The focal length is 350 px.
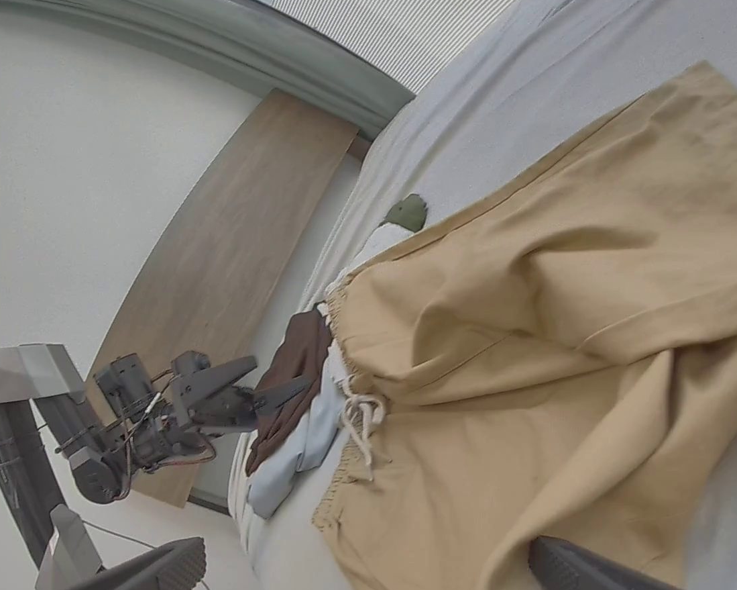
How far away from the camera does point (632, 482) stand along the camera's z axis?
10.2 cm

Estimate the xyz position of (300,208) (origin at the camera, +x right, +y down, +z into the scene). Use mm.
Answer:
(-233, -301, 1200)

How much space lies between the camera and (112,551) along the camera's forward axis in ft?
2.25

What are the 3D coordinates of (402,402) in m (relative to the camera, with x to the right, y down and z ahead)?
(0.030, 0.091, 0.287)

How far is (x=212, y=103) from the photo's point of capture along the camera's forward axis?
1.28m

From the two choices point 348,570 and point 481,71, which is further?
point 481,71

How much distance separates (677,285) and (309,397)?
453 millimetres

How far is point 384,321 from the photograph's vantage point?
1.109ft

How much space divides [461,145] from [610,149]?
340 millimetres

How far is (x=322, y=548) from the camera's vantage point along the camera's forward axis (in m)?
0.31

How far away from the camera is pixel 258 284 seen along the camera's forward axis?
105.9cm

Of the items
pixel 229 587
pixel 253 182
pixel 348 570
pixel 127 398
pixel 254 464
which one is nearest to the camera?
pixel 348 570

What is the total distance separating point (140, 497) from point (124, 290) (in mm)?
620

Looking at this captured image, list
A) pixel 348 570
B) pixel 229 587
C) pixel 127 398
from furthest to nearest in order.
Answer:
1. pixel 229 587
2. pixel 127 398
3. pixel 348 570

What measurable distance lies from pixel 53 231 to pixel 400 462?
124.4 cm

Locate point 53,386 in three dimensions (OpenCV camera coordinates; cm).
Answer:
(-35.2, 8.3, 29.5)

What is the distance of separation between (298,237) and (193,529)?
98.7 centimetres

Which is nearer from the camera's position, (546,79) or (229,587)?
(546,79)

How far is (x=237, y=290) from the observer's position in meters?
1.03

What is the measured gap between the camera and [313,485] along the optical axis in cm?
40.6

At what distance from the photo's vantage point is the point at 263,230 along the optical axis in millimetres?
1123

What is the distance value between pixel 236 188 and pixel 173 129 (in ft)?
1.28

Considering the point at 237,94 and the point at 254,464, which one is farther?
the point at 237,94
